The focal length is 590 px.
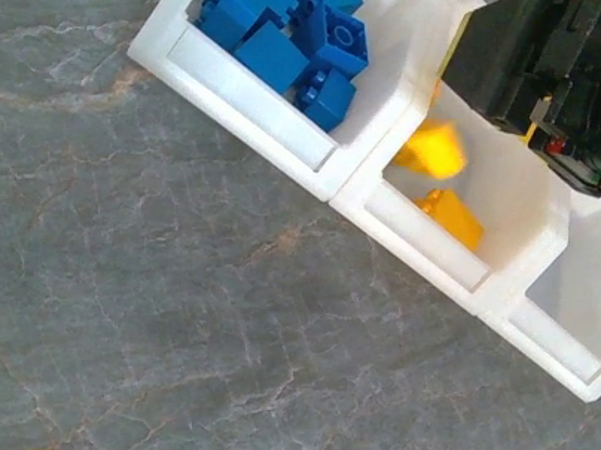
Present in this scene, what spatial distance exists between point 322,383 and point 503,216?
166 millimetres

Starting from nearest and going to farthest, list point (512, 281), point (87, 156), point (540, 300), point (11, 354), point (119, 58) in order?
point (11, 354) → point (87, 156) → point (119, 58) → point (512, 281) → point (540, 300)

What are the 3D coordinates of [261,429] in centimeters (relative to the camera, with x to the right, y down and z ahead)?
(-1.8, 9.6, 26.9)

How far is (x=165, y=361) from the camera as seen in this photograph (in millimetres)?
257

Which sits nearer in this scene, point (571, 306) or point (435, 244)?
point (435, 244)

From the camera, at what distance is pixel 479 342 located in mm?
381

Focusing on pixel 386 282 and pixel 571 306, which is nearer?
pixel 386 282

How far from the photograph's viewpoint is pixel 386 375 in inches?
12.79

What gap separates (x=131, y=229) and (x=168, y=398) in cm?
7.8

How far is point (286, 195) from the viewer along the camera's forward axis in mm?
333

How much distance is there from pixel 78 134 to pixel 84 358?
0.338ft

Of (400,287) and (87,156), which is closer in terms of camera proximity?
(87,156)

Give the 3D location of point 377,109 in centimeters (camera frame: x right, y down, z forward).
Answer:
(3.9, -5.9, 30.1)

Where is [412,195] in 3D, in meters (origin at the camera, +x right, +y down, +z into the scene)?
(0.076, -0.020, 0.393)

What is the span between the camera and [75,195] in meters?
0.264

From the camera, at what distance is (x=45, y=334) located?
0.768 ft

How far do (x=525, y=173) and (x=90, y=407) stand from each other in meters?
0.296

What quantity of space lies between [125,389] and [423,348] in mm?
181

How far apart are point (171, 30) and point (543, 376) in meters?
0.336

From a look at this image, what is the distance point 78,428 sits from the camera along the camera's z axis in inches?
8.95

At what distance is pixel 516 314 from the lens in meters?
0.346

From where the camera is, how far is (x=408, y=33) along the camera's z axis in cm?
33.6

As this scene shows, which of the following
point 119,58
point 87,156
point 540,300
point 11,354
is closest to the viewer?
point 11,354
